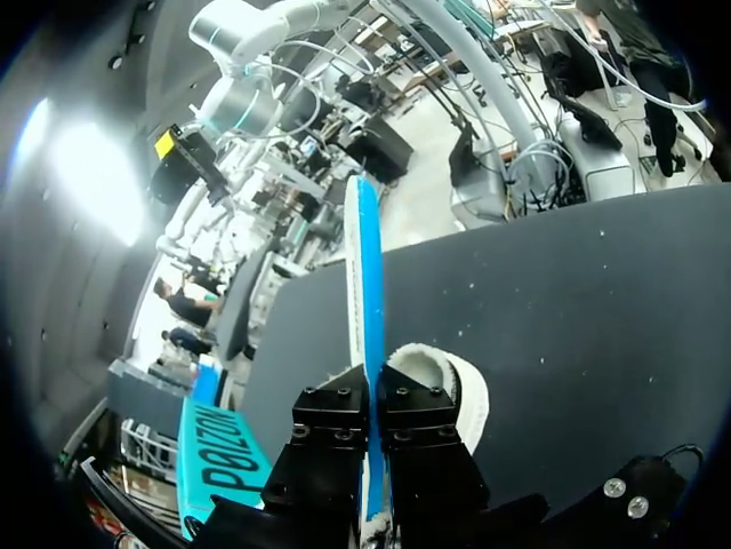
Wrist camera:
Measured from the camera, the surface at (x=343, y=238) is 82.6 inches away.
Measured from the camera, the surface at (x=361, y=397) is 3.2 inches away.
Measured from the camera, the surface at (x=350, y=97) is 115.0 inches away.
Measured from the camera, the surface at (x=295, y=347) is 15.9 inches away.
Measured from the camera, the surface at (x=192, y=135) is 8.8 inches away.
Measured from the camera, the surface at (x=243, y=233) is 144.5 inches away.
